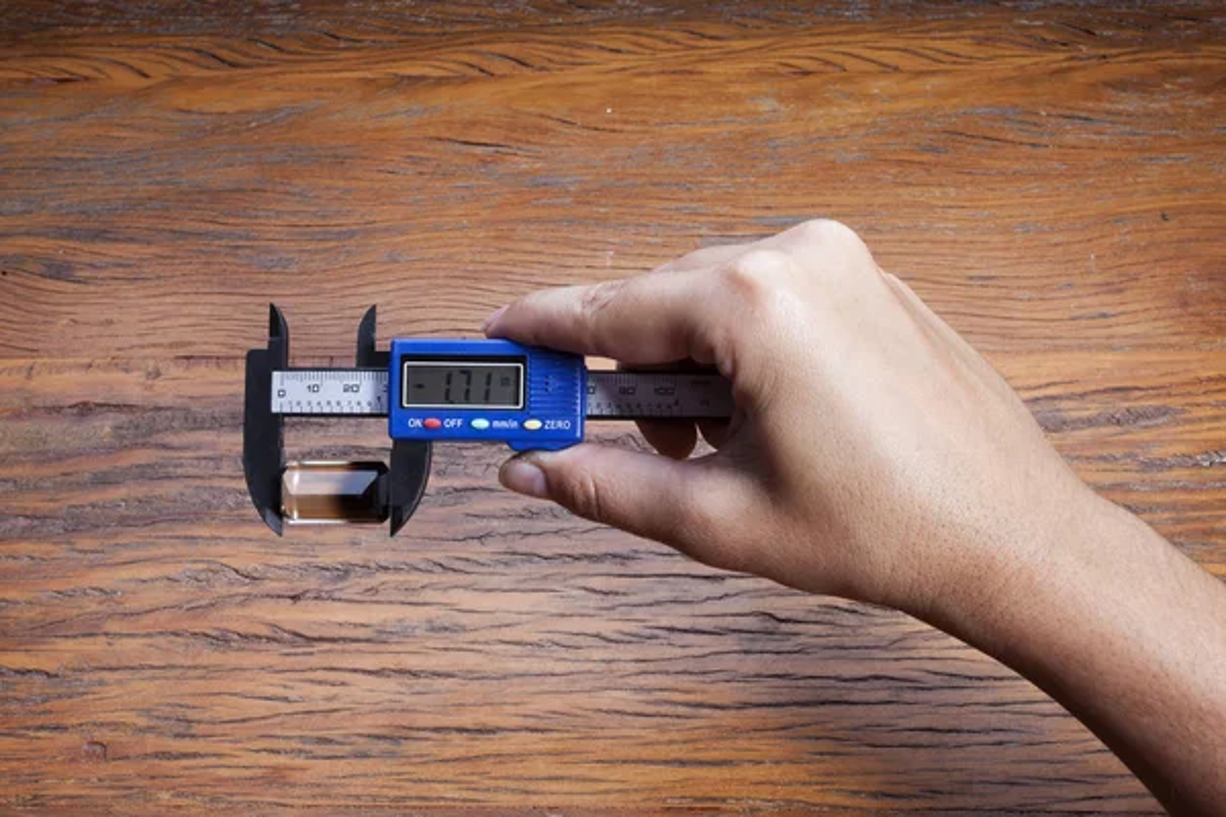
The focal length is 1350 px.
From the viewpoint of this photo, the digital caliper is 35.1 cm away.
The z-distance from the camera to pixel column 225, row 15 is 45.3 cm.
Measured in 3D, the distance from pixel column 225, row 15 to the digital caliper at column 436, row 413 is 18.8 cm.
